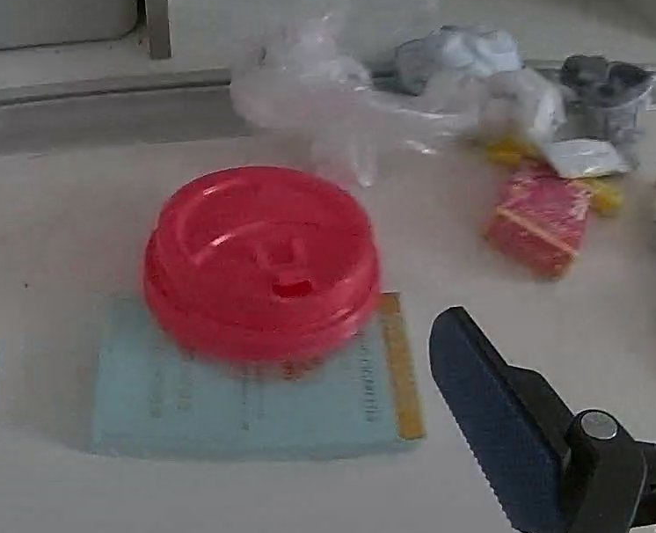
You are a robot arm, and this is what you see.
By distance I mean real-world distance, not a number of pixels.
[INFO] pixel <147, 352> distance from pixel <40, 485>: 0.059 m
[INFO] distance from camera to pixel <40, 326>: 0.176 m
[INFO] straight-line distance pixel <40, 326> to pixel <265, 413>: 0.088 m
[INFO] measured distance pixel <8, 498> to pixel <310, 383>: 0.105 m
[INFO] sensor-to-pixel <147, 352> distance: 0.170 m
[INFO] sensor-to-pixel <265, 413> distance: 0.165 m
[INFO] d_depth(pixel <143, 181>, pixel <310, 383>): 0.051 m
